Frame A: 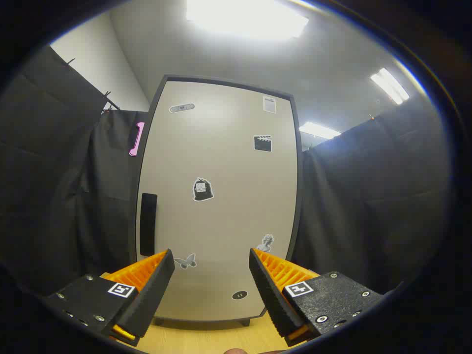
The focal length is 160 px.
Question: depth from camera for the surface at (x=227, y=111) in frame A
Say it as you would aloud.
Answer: fourteen inches

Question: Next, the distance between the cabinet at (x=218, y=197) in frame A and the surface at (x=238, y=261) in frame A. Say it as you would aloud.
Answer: seven inches

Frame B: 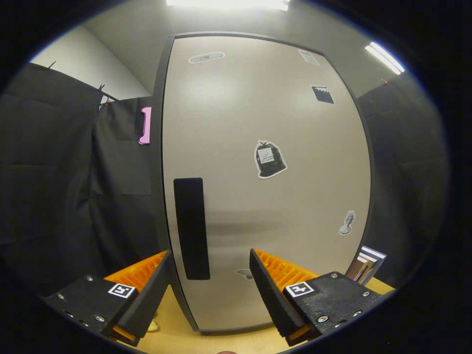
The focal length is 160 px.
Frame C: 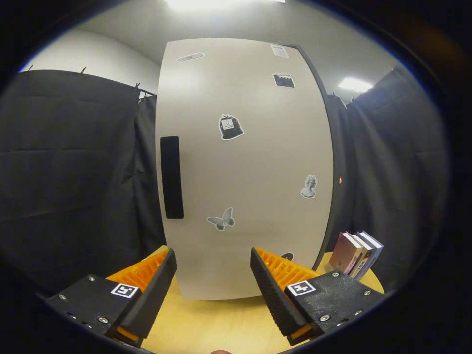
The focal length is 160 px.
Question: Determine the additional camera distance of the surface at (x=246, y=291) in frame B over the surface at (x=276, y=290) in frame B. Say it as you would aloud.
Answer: four inches

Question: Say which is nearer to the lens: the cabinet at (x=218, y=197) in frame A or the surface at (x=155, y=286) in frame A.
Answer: the surface at (x=155, y=286) in frame A

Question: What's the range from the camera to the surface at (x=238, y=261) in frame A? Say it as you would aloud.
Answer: twelve inches

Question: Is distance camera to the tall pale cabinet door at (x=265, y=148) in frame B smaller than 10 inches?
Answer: yes

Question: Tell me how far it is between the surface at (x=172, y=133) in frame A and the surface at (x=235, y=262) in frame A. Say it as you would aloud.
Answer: fourteen inches

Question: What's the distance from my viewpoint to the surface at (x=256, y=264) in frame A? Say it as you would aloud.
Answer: five inches

